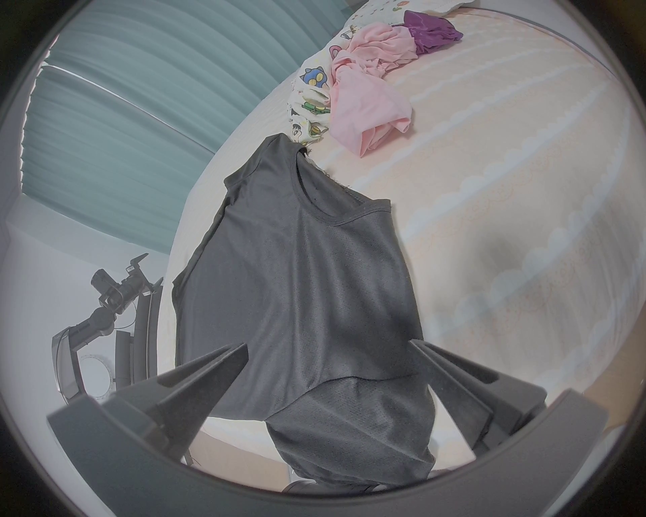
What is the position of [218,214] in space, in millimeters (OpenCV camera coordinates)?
(-257, -110, 385)

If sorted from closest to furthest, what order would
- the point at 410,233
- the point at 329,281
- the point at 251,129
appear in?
the point at 410,233, the point at 329,281, the point at 251,129

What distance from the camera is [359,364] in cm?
11.5

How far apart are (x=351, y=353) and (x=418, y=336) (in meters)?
0.051

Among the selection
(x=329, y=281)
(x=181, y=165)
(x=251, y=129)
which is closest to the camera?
(x=329, y=281)

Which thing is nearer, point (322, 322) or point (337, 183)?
point (322, 322)

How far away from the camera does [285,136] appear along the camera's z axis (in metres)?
0.300

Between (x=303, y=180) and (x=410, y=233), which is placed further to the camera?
(x=303, y=180)

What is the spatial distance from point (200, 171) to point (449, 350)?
1952 mm

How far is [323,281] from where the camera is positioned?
16.0 cm

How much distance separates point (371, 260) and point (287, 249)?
0.342 ft

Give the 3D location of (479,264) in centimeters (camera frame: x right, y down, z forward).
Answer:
(10.9, 0.4, 9.5)

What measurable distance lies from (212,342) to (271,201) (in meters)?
0.260

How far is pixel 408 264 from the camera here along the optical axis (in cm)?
12.6

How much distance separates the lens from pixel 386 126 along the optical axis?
151 mm

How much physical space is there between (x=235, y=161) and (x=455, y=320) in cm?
67.6

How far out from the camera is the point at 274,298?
0.629 feet

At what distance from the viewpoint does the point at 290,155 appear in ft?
0.806

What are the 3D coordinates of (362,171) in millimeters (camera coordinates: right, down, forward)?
(44, -98, 180)

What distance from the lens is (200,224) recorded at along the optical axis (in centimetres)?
52.4

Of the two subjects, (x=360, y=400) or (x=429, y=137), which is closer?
(x=360, y=400)

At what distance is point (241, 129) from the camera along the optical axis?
0.739 metres

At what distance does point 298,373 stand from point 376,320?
3.54 inches
